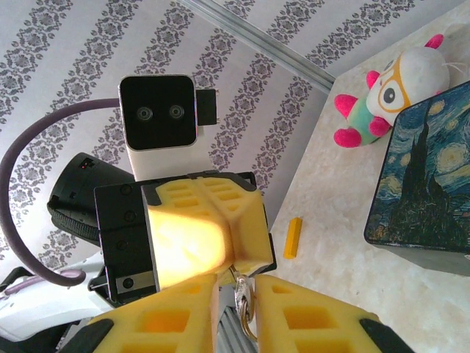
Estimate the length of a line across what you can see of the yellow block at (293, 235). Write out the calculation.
Physical span ≈ 9.1 cm
Edges: (289, 258), (297, 217)
Span in pixels = √((297 - 289)² + (258 - 217)²) = 42 px
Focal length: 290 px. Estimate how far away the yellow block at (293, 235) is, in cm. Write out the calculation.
Distance = focal length × physical span / span in pixels = 290 × 9.1 / 42 = 62.8 cm
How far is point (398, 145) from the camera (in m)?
0.34
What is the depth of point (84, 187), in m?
0.22
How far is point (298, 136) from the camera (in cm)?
88.0
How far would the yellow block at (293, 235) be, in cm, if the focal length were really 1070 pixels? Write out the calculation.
Distance = focal length × physical span / span in pixels = 1070 × 9.1 / 42 = 231.8 cm
